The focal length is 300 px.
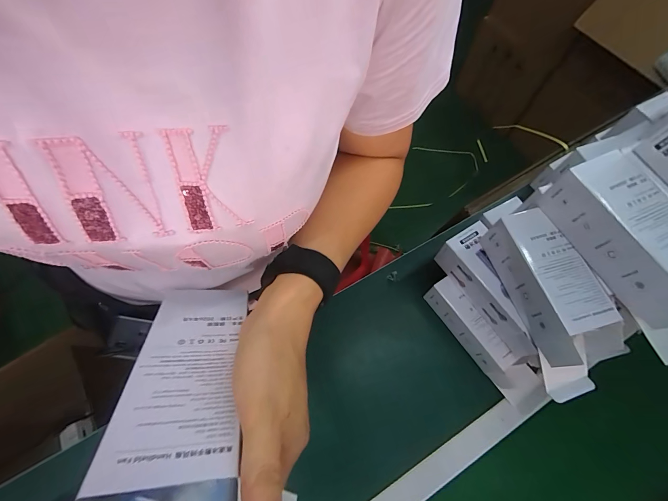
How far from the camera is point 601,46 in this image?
1.11 m

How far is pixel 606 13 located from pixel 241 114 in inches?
63.69

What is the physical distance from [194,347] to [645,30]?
5.167 feet

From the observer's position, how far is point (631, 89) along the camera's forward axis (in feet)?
3.25

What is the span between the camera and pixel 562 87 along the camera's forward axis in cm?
127.1

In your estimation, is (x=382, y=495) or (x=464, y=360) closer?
(x=382, y=495)

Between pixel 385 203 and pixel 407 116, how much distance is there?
8.6 centimetres

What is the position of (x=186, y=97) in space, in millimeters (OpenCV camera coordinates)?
(-70, -72, 143)

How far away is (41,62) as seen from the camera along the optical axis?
0.12 m

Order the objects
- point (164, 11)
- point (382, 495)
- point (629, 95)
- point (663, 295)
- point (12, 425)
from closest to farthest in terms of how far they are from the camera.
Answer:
1. point (164, 11)
2. point (663, 295)
3. point (382, 495)
4. point (12, 425)
5. point (629, 95)

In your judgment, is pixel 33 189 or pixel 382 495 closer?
pixel 33 189

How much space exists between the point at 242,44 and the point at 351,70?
58 millimetres

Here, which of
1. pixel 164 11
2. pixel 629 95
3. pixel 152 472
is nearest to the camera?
pixel 164 11

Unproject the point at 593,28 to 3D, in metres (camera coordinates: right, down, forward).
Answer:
(0.975, -0.833, 1.129)

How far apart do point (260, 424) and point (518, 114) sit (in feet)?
6.13

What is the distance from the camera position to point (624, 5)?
1048mm

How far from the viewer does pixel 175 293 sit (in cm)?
27.0

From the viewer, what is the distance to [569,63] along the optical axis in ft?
4.08

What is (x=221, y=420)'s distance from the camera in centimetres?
18.0

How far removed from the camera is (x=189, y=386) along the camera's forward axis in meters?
0.20

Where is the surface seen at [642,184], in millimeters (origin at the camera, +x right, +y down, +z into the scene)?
(344, -74, 335)

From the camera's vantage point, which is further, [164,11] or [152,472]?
[152,472]

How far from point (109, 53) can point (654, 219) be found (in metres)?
0.48
